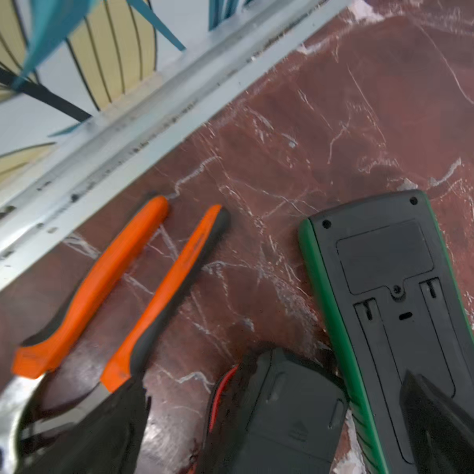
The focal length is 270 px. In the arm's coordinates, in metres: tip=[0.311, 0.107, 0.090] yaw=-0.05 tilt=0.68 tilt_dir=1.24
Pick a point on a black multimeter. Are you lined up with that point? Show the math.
Black multimeter: pixel (278, 409)
Where the gripper would land if lowered vertically: (257, 356)
Offset right in the image ≈ 0.010 m
Offset up in the image ≈ -0.024 m
Image right, in the arm's axes = (cos(yaw), sin(yaw)) = (cos(-0.05), sin(-0.05)) = (0.999, -0.050)
Image up, in the arm's axes = (-sin(yaw), cos(yaw)) = (0.050, 0.999)
Move = offset right × image right + offset up × image up = 0.010 × (0.999, -0.050) + (-0.024) × (0.050, 0.999) = (0.009, -0.024) m
Goal = tip + move = (0.311, 0.107) + (0.009, -0.024) = (0.320, 0.083) m
Distance to move = √(0.009² + (-0.024)²) = 0.026 m
Lined up (within 0.02 m)? 0.026 ≥ 0.02, so no
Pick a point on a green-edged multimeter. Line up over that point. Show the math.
Green-edged multimeter: pixel (389, 307)
Where the gripper would land if lowered vertically: (257, 356)
Offset right in the image ≈ 0.077 m
Offset up in the image ≈ 0.022 m
Image right, in the arm's axes = (cos(yaw), sin(yaw)) = (cos(-0.05), sin(-0.05)) = (0.999, -0.050)
Image up, in the arm's axes = (-sin(yaw), cos(yaw)) = (0.050, 0.999)
Move = offset right × image right + offset up × image up = 0.077 × (0.999, -0.050) + 0.022 × (0.050, 0.999) = (0.078, 0.018) m
Goal = tip + move = (0.311, 0.107) + (0.078, 0.018) = (0.389, 0.125) m
Distance to move = √(0.078² + 0.018²) = 0.080 m
Lined up before moving (within 0.02 m)? 0.080 ≥ 0.02, so no
